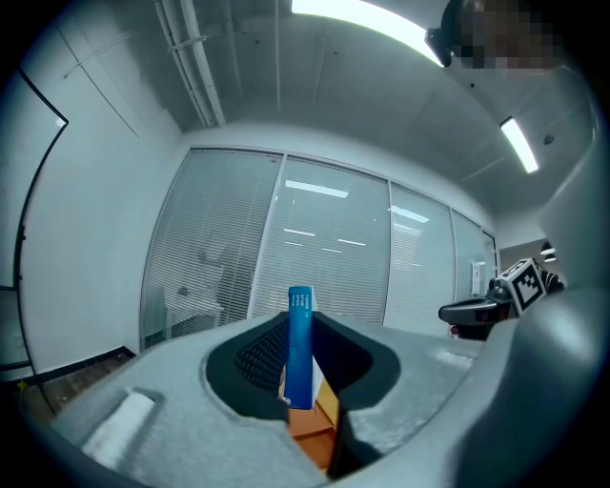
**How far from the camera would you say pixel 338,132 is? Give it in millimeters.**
~1403 mm

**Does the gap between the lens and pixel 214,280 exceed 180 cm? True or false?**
false

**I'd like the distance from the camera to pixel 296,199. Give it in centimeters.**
~118 cm

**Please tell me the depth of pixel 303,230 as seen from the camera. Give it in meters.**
~1.13 m

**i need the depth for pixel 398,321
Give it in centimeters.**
~106 cm

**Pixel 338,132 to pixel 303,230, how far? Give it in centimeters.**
~127 cm

